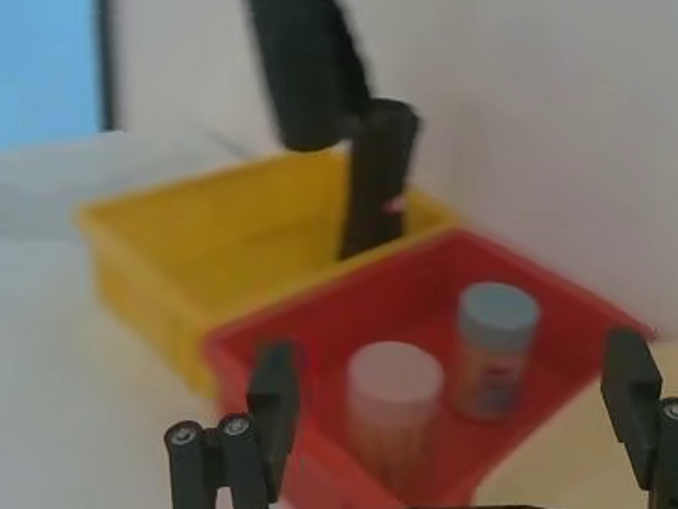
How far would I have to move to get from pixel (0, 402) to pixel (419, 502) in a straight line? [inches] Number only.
10.3
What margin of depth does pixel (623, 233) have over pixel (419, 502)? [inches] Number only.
2.5
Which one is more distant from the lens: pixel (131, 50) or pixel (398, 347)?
pixel (131, 50)
